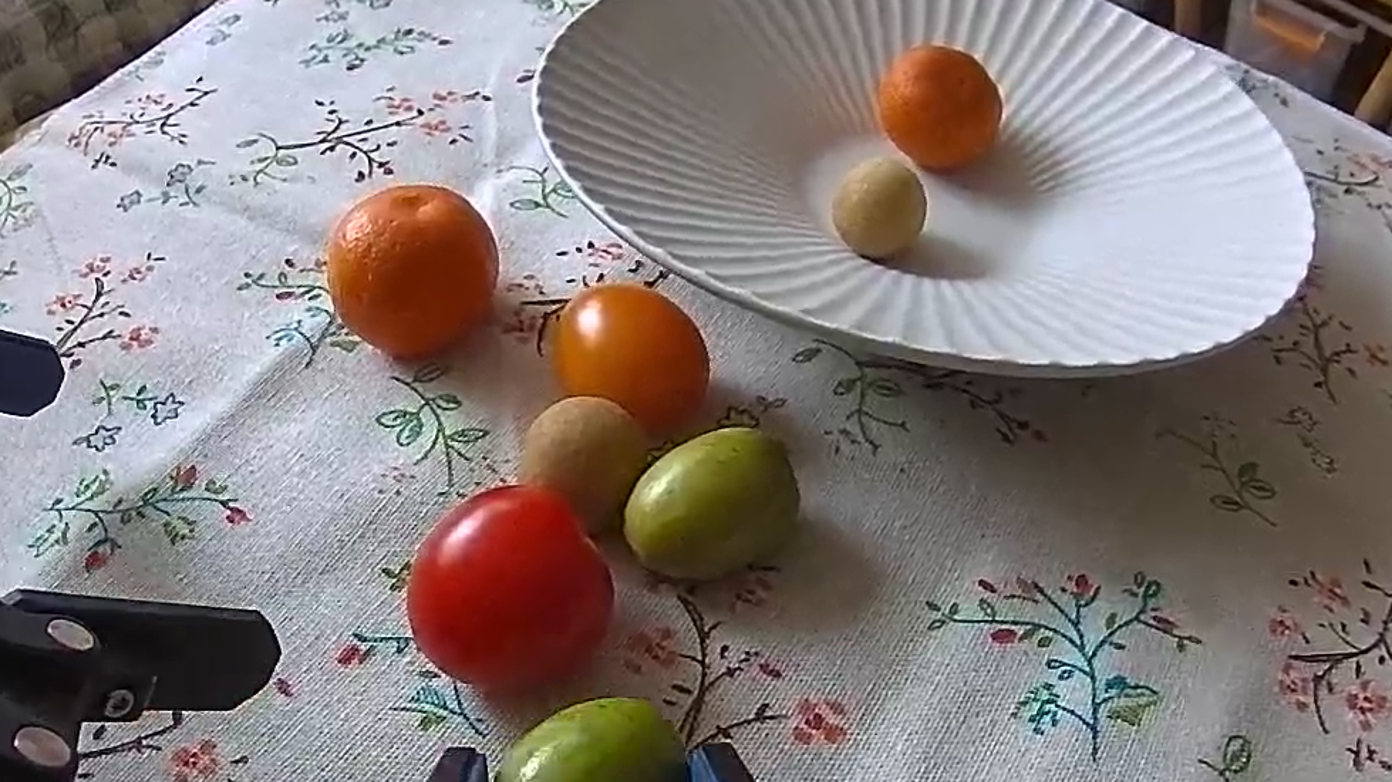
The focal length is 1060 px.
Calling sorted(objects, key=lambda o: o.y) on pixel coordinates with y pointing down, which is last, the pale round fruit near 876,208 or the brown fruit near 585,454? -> the brown fruit
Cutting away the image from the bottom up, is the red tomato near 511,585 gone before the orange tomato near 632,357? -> yes
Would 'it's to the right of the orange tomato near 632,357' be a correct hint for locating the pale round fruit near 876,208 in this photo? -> yes
